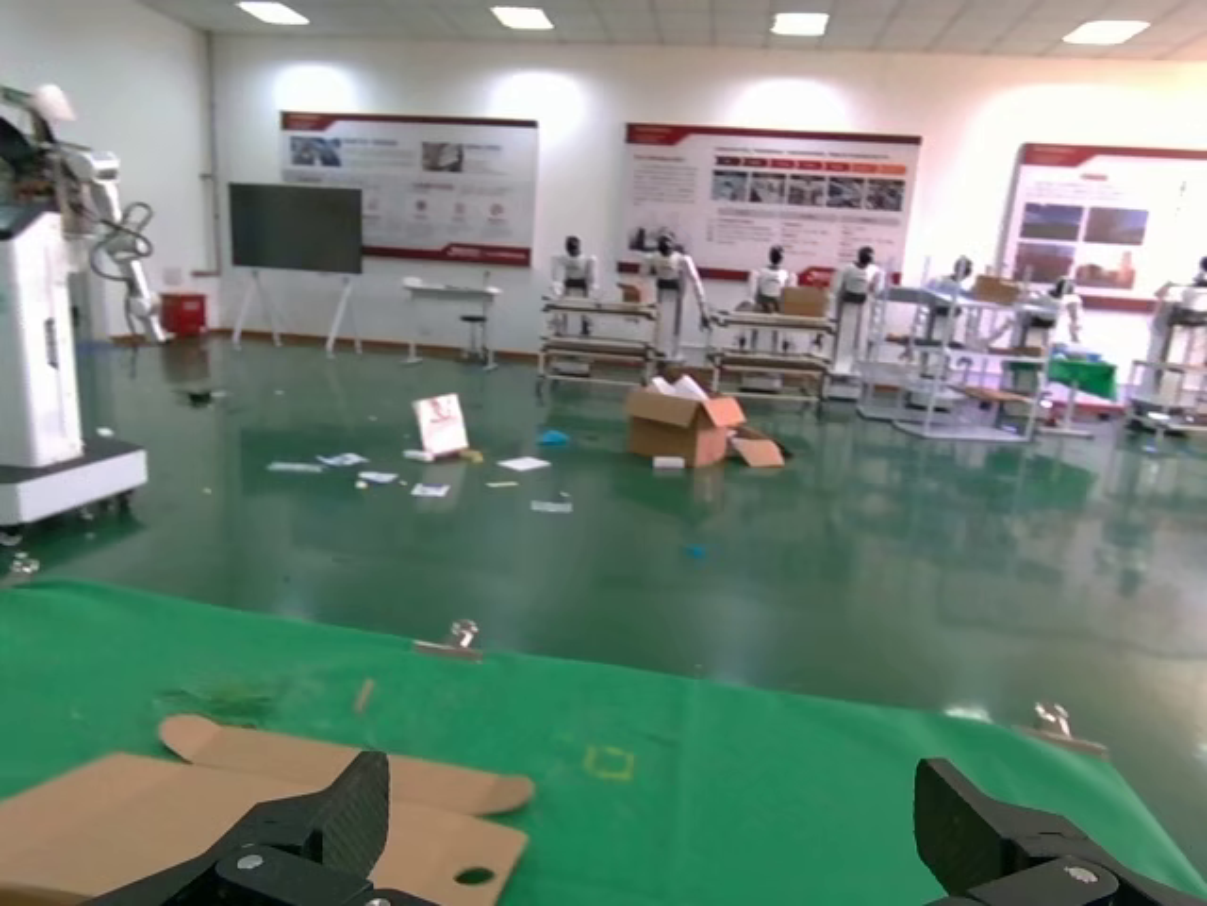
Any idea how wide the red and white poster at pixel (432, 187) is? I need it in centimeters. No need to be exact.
Probably around 140 centimetres.
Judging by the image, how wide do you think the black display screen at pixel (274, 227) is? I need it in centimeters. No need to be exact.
That'd be about 83 centimetres.
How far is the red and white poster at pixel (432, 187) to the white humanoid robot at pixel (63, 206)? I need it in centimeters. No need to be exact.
It comes to 541 centimetres.
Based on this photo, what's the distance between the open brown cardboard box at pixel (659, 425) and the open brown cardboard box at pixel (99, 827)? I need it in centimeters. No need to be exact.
Straight line: 414 centimetres.
